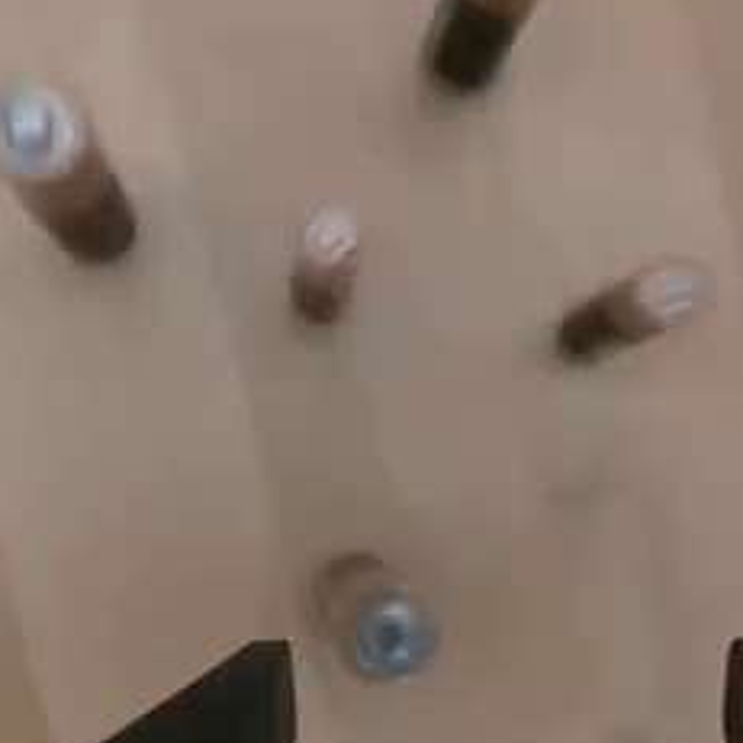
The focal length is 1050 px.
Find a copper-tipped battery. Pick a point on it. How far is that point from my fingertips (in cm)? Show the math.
Where the fingertips would meet: pixel (516, 678), depth ≈ 10.9 cm
Copper-tipped battery: pixel (40, 143), depth ≈ 13.3 cm
Ahead = object depth − fingertip depth = 13.3 − 10.9 = 2.4 cm
Right of the fingertips ≈ -5.9 cm
Down from the fingertips ≈ -6.4 cm
Distance = √(ahead² + right² + down²) = √(2.4² + (-5.9)² + (-6.4)²) = 9.0 cm
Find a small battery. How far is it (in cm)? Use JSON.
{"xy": [648, 313], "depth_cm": 16.2}
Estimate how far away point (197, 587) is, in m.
0.18
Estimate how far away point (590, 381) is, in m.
0.19
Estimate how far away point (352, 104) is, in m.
0.18
